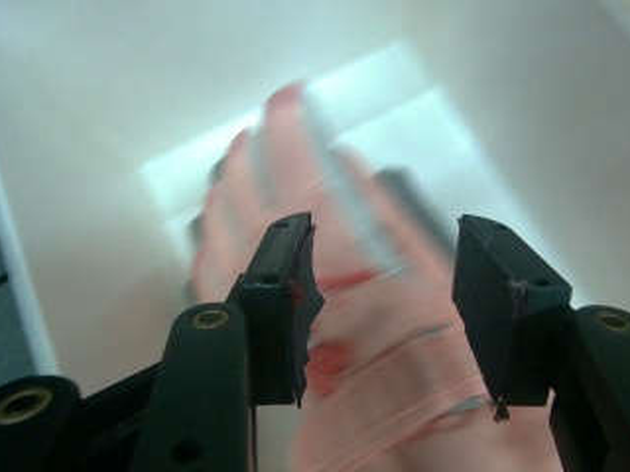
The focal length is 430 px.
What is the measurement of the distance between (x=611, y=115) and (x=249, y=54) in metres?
0.198

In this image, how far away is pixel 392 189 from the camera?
0.273 m

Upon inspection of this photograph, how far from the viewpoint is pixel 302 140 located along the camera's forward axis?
0.167m

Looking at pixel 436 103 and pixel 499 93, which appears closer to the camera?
pixel 499 93

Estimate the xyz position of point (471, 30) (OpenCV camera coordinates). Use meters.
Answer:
(0.104, -0.137, 0.276)

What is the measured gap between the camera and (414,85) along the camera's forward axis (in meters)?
0.296

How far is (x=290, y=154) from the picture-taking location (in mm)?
166

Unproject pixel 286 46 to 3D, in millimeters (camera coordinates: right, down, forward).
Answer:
(-17, -115, 260)

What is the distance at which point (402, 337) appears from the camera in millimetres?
126

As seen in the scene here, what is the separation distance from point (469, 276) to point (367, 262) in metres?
0.056

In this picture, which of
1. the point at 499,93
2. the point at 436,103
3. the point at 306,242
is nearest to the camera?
the point at 306,242

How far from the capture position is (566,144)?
8.80 inches

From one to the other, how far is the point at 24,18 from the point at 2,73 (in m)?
0.025

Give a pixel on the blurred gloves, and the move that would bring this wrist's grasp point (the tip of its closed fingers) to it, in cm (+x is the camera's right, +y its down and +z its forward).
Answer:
(373, 299), offset (0.1, 1.3, 2.6)

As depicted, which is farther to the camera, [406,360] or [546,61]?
[546,61]

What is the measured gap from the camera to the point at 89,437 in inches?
2.50

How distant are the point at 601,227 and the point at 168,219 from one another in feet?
0.826

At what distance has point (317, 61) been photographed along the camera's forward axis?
28.4cm
